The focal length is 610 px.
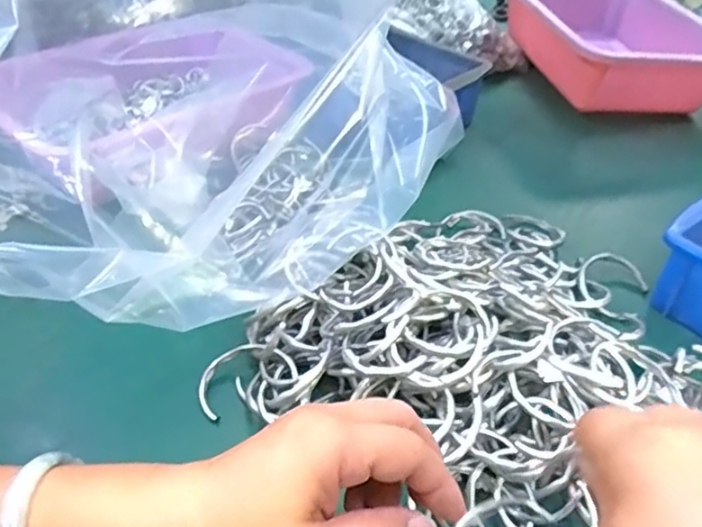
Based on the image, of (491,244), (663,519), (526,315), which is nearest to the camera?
(663,519)

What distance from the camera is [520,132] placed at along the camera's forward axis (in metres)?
0.723

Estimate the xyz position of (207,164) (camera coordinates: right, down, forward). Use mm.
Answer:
(-128, -88, 542)

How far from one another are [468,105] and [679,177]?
23.7 cm

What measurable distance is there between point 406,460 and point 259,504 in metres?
0.060

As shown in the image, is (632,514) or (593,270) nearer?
(632,514)

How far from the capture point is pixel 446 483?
0.256 m

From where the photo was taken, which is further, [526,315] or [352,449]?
[526,315]

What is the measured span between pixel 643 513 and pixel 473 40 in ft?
2.308

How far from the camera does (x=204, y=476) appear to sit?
24.0 cm

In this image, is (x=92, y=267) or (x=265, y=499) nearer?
(x=265, y=499)

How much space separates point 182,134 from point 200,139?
16 mm

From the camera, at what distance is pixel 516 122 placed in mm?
735

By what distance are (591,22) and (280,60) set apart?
544 millimetres

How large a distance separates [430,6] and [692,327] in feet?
1.764

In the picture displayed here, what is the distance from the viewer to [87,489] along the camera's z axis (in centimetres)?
24.3

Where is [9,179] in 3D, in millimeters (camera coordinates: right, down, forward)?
(-174, -43, 308)

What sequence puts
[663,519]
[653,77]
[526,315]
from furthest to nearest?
[653,77] > [526,315] > [663,519]

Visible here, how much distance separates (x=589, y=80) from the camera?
27.13 inches

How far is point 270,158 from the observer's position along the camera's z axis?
0.578 metres

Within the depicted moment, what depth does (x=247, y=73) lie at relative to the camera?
57.4 centimetres

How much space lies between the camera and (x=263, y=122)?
584mm

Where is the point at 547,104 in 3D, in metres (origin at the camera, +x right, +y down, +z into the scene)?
(0.247, -0.199, 0.770)
